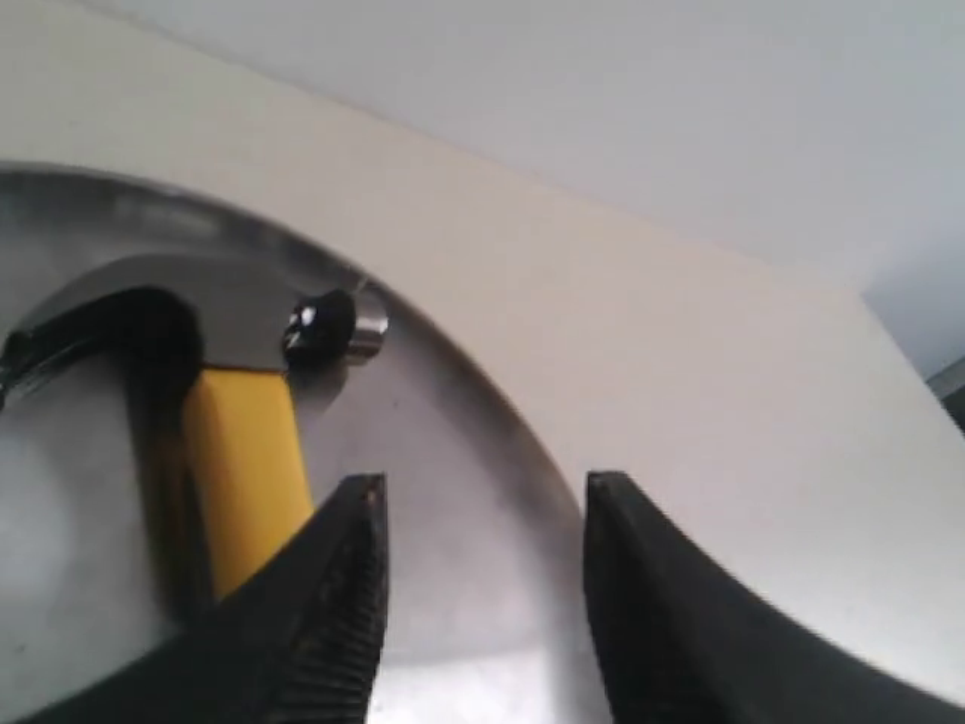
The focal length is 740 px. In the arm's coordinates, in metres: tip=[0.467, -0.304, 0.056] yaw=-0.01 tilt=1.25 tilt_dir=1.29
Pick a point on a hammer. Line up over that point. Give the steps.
Hammer: pixel (208, 335)
Going straight down, the gripper lands at: (241, 684)
Offset right in the picture ≈ -0.037 m
Offset up in the picture ≈ 0.072 m
Picture right, in the arm's axes = (cos(yaw), sin(yaw)) = (cos(-0.01), sin(-0.01)) = (1.000, -0.010)
Picture up, in the arm's axes = (-sin(yaw), cos(yaw)) = (0.010, 1.000)
Move = offset right · picture right + offset up · picture up = -0.037 · (1.000, -0.010) + 0.072 · (0.010, 1.000) = (-0.036, 0.072) m
Target = tip + move = (0.467, -0.304) + (-0.036, 0.072) = (0.431, -0.232) m
Distance to move = √((-0.036)² + 0.072²) = 0.080 m
Lined up to begin with (within 0.02 m)? 0.080 ≥ 0.02, so no
